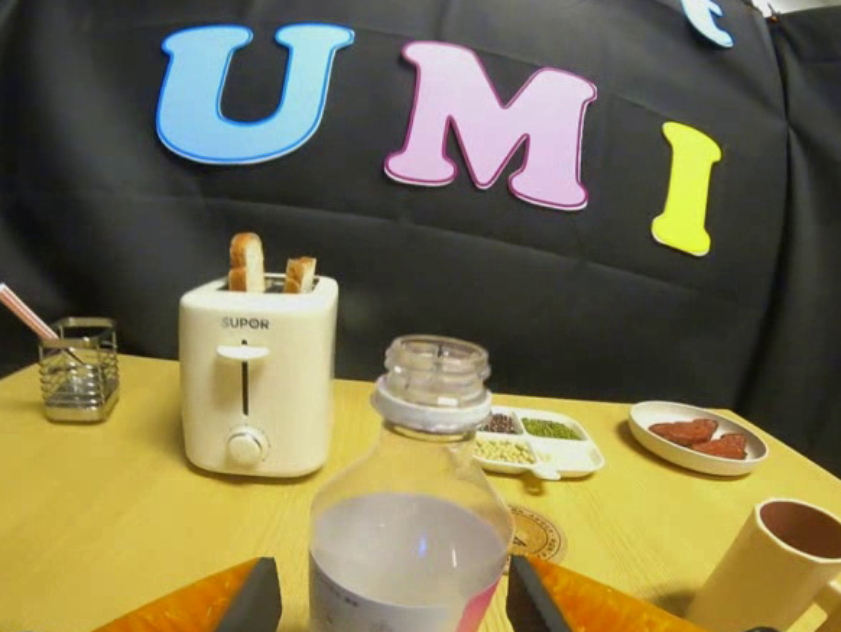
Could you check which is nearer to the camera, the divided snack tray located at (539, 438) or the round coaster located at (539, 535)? Of the divided snack tray located at (539, 438) and the round coaster located at (539, 535), nearest the camera position is the round coaster.
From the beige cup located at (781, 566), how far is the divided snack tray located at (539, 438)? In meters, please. The straight-line distance between the beige cup located at (781, 566) and the divided snack tray located at (539, 438) is 0.336 m.
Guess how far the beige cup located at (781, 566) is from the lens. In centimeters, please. The distance from the camera to the beige cup located at (781, 566) is 16.4 cm.
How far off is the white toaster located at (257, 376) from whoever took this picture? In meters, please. From the viewpoint of this photo, the white toaster located at (257, 376) is 0.332 m away.
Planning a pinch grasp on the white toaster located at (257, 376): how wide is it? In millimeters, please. The white toaster located at (257, 376) has a width of 117 mm.
